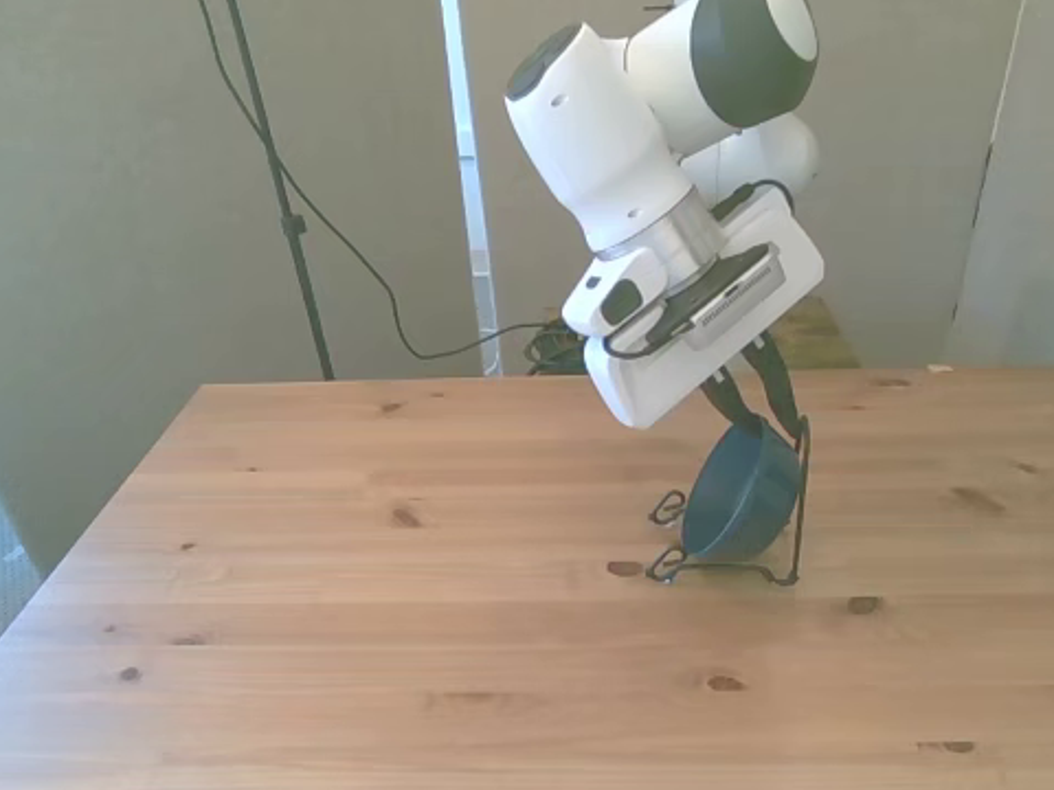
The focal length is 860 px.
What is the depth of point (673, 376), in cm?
63.8
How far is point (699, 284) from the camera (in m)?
0.615
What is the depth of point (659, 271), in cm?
59.3
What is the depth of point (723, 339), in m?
0.645
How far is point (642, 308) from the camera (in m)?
0.612
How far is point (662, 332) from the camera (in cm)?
63.1
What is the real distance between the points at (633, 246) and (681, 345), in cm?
8.6
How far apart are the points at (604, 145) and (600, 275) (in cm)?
9.4
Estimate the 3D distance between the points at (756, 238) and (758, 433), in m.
0.151
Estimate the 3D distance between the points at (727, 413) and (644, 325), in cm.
10.8
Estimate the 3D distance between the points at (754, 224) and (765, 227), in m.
0.009
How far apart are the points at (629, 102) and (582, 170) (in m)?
0.053
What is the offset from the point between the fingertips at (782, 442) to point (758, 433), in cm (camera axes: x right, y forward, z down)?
-2.4, -2.2, -0.7
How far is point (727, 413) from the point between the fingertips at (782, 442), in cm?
6.3
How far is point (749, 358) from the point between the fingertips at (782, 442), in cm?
8.0
